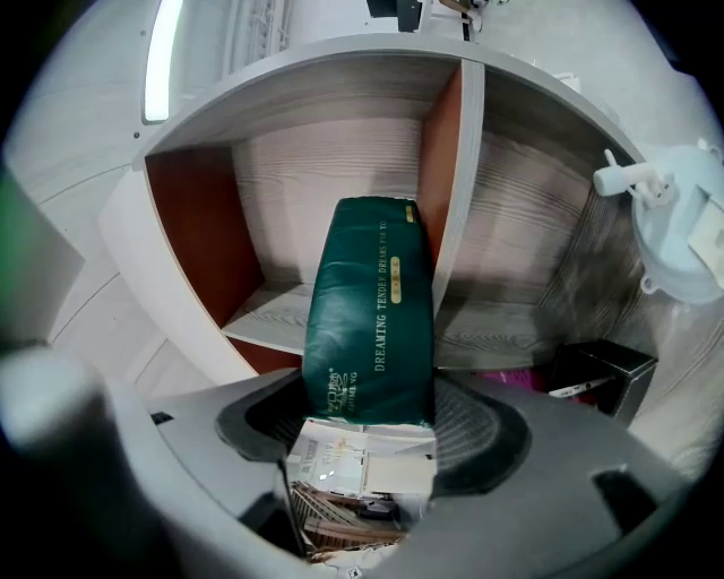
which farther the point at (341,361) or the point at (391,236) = The point at (391,236).
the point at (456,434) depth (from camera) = 68 mm.
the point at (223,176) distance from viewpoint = 175 mm.
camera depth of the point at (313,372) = 95 mm.
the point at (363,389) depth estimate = 90 mm.
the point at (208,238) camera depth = 178 mm.
